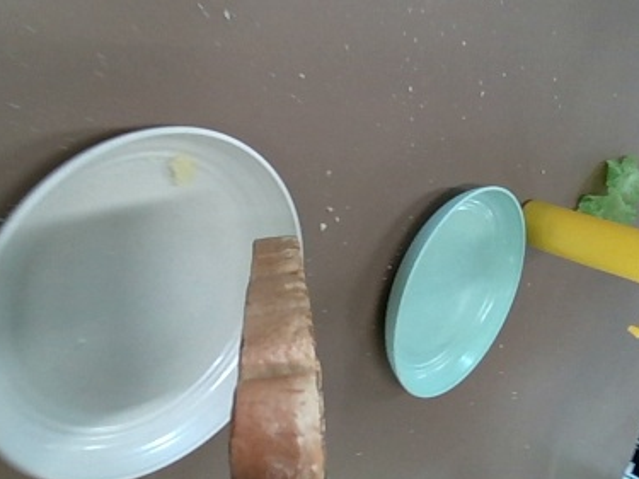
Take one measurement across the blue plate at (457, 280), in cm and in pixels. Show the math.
Real size: about 19.6 cm
Edge pixels: (405, 387), (504, 190)
Size in the image = sqrt((504 - 405)^2 + (387 - 190)^2) = 220 px
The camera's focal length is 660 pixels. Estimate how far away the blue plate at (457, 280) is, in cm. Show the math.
Distance = focal length * real size / size in the image = 660 * 19.6 / 220 = 58.8 cm
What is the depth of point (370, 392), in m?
0.581
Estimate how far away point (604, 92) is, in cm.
73.7
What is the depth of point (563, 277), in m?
0.824
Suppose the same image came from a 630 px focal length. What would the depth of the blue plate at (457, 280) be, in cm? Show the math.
Distance = focal length * real size / size in the image = 630 * 19.6 / 220 = 56.1 cm
